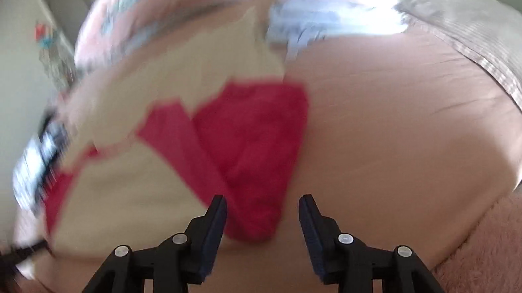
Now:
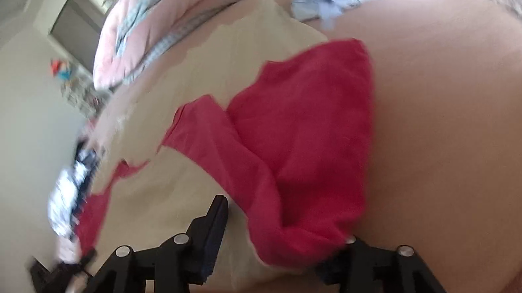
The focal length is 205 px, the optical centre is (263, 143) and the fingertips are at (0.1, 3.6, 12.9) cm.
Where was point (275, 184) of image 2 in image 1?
[225, 185]
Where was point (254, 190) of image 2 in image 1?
[210, 188]
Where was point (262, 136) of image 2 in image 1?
[218, 145]
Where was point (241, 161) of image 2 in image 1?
[201, 163]
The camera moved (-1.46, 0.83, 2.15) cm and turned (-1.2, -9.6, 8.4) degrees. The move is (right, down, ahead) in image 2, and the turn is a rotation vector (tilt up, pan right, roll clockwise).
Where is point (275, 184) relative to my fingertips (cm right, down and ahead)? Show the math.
Same point in image 1: (225, 185)
Lens distortion: small
Without the rotation = (225, 185) rotated by (1.2, 9.6, -8.4) degrees = (266, 182)
Disparity in x = 266 − 275 = -9 px, too small to triangulate
Estimated depth ≈ 11.2 cm
Right of the camera = (x − centre x) × depth / focal length = (275 − 263) × 11.2 / 205 = 0.7 cm
Down from the camera = (y − centre y) × depth / focal length = (184 − 143) × 11.2 / 205 = 2.2 cm
From the fingertips = (right, down, depth) − fingertips = (0.7, 2.2, 11.2) − (0.1, 3.6, 12.9) = (0.6, -1.4, -1.7) cm
Is that point where the fingertips would close? maybe
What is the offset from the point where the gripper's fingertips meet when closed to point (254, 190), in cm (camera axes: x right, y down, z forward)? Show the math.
Same point in image 1: (210, 188)
Lens distortion: too large to triangulate
Estimated depth ≈ 11.7 cm
Right of the camera = (x − centre x) × depth / focal length = (254 − 263) × 11.7 / 205 = -0.5 cm
Down from the camera = (y − centre y) × depth / focal length = (190 − 143) × 11.7 / 205 = 2.7 cm
From the fingertips = (right, down, depth) − fingertips = (-0.5, 2.7, 11.7) − (0.1, 3.6, 12.9) = (-0.6, -0.9, -1.2) cm
Is that point where the fingertips would close? maybe
